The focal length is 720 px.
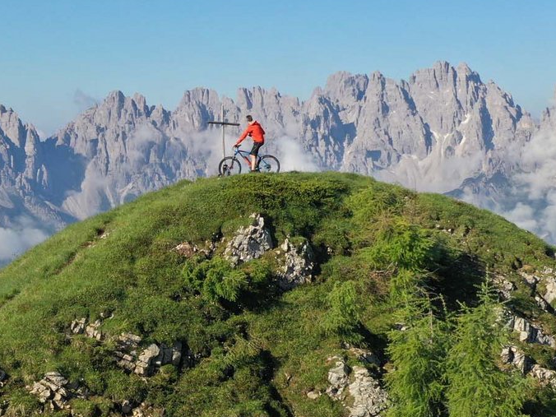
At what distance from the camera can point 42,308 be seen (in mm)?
39860

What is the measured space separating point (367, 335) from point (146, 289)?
534 inches

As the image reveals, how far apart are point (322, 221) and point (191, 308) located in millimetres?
13903

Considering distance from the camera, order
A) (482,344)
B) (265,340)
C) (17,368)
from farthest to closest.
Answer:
(265,340) → (17,368) → (482,344)

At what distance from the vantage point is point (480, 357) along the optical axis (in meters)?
29.6

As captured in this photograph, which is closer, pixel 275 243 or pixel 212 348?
pixel 212 348

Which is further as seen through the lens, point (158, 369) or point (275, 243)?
point (275, 243)

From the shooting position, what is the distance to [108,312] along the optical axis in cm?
4041

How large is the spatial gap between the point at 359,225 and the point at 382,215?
204 cm

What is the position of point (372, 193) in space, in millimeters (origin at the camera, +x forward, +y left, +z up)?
(54433, -6757, 921)

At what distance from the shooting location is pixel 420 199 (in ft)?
200

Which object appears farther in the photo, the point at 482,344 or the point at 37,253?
the point at 37,253

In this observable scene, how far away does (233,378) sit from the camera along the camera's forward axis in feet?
129

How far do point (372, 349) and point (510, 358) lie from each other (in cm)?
916

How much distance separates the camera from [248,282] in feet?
145

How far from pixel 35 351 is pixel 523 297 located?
1292 inches

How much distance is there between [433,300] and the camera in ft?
154

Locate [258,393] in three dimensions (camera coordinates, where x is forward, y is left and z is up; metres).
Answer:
(38.60, 1.15, -10.10)

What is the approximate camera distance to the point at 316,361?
4130cm

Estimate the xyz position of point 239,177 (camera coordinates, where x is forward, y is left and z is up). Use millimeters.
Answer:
(54365, 3051, 2193)

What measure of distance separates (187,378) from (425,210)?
1057 inches

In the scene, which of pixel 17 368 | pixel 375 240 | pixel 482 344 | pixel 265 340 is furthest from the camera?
pixel 375 240

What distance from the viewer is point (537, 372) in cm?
4523
